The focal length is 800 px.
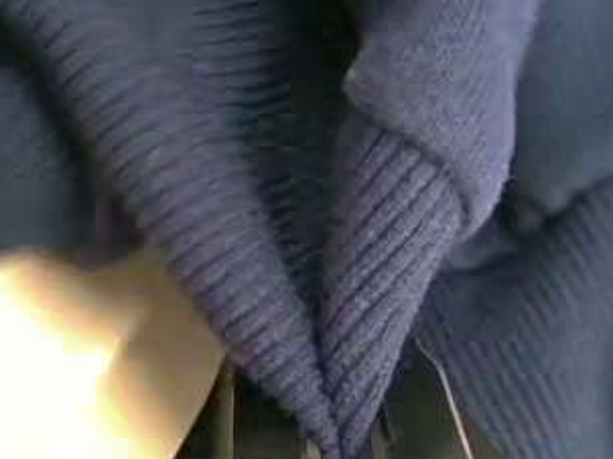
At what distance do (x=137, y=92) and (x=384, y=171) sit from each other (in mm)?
25

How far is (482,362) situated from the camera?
3.71 inches

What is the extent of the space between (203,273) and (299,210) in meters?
0.011

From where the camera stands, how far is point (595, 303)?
94 millimetres

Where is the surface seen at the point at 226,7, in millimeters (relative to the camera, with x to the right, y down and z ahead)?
(-8, -23, 84)

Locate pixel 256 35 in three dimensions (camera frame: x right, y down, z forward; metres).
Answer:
(-0.005, -0.020, 0.083)

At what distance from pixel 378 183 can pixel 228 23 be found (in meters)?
0.025

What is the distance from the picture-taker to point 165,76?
7.8 centimetres

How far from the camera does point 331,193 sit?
75mm

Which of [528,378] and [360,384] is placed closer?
[360,384]

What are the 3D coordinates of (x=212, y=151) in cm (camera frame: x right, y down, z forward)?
(-0.9, -0.7, 7.7)

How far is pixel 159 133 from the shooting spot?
2.97 inches

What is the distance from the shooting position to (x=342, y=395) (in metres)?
0.070

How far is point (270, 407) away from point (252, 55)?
0.036m

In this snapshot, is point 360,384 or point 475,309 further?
point 475,309

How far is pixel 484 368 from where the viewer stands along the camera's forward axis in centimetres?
9.4

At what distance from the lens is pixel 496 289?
0.096 meters

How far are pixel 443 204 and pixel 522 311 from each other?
2.8 cm

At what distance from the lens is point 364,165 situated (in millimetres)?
72

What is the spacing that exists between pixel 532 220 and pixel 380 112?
3.4cm
